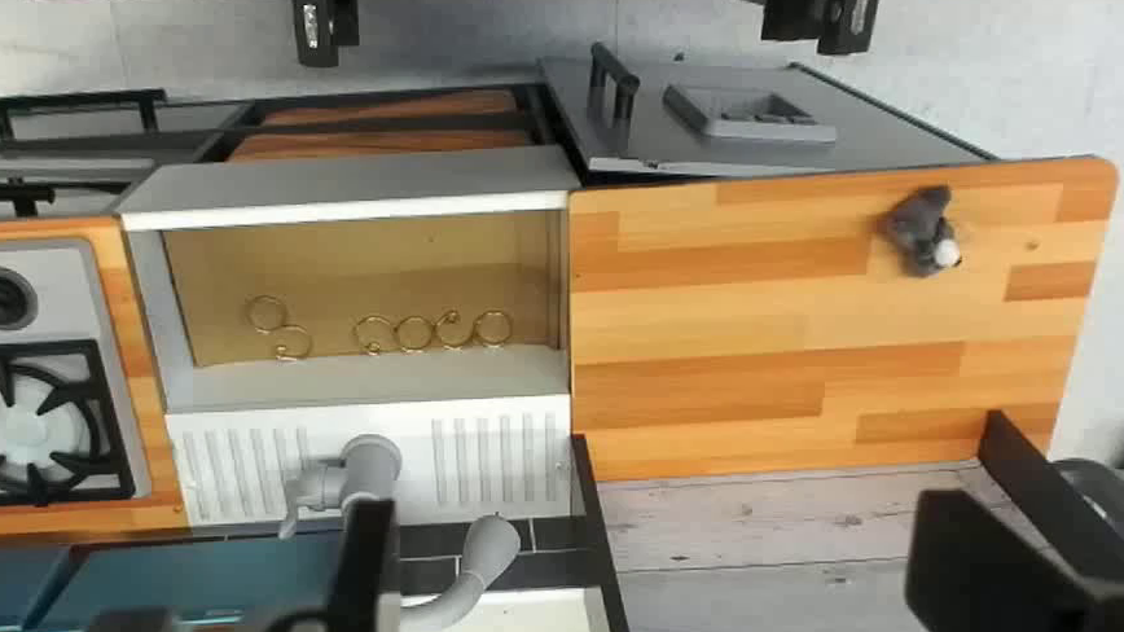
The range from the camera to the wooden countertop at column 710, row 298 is 0.77 metres.
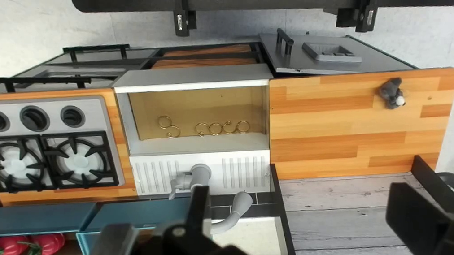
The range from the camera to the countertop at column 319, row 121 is 0.77 metres.
